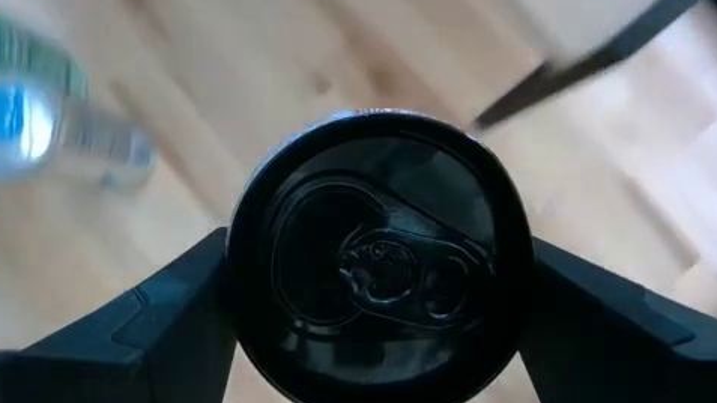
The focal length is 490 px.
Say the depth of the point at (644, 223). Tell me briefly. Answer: About 0.386m.
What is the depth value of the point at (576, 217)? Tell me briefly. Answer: Around 0.382m.
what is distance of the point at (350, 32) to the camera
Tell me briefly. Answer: The camera is 0.375m from the point at (350, 32).
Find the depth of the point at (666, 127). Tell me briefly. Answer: The camera is 0.389m from the point at (666, 127).
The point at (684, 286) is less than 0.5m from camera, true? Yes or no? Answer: yes
